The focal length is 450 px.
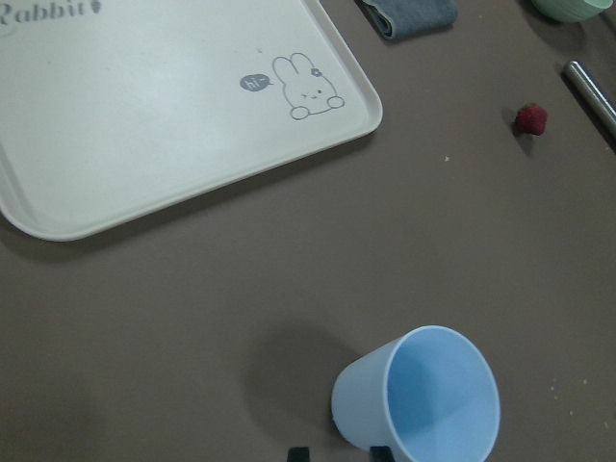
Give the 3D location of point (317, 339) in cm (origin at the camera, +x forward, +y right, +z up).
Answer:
(31.2, 0.6, -7.4)

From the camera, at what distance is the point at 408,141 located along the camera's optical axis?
0.423 m

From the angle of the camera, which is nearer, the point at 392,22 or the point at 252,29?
the point at 252,29

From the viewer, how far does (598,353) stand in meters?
0.422

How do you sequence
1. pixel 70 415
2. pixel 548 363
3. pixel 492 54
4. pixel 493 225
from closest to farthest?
pixel 70 415
pixel 548 363
pixel 493 225
pixel 492 54

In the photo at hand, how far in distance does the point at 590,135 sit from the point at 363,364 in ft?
1.575

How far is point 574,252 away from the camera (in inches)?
18.23

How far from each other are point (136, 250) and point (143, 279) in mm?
20

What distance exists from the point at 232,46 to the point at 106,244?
0.661ft

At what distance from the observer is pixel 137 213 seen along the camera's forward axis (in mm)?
284

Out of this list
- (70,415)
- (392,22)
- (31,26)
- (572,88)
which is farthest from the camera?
(572,88)

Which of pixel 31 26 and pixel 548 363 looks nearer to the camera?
pixel 31 26

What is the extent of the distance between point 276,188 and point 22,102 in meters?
0.177

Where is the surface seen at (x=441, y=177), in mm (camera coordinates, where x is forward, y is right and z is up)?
(424, 126, 53)

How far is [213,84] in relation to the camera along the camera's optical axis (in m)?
0.355

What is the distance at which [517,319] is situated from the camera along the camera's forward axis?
397 millimetres

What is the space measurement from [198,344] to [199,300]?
0.027 m

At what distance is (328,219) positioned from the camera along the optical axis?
353mm

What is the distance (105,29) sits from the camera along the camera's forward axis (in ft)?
1.092

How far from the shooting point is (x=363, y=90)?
416 mm

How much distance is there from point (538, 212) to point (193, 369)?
1.239 ft

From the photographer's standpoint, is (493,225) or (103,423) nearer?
(103,423)

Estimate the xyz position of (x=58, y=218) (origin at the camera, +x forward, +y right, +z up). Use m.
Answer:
(0.271, -0.152, 0.009)
